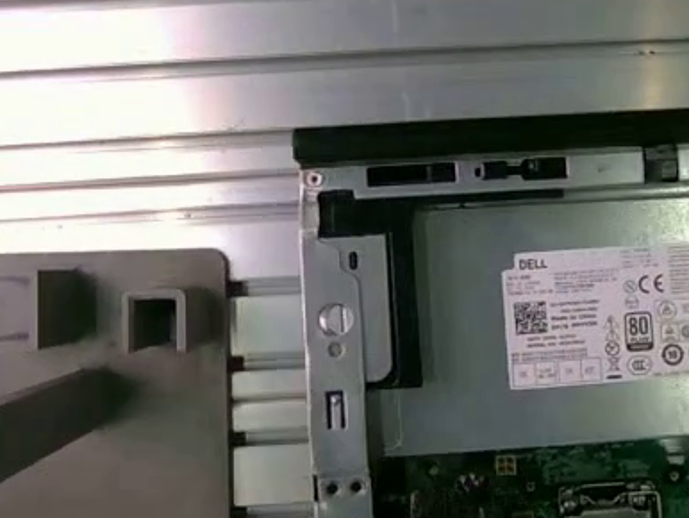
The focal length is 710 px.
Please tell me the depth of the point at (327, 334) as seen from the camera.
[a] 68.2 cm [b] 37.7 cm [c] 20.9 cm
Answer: [c] 20.9 cm
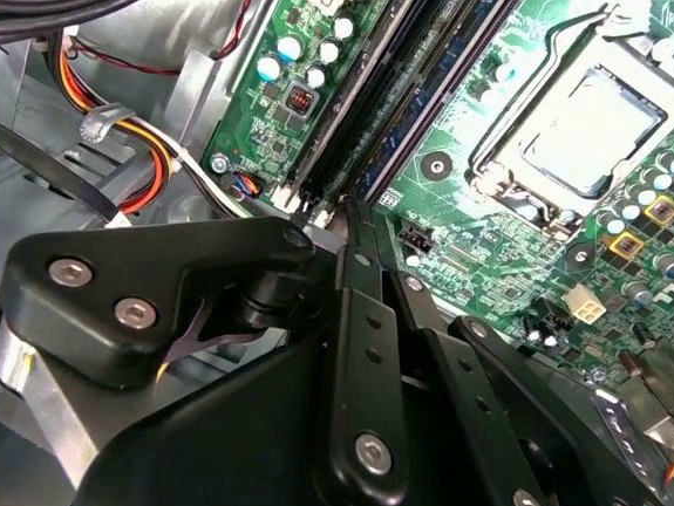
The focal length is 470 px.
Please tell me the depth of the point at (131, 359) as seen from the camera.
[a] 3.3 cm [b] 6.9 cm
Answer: [b] 6.9 cm
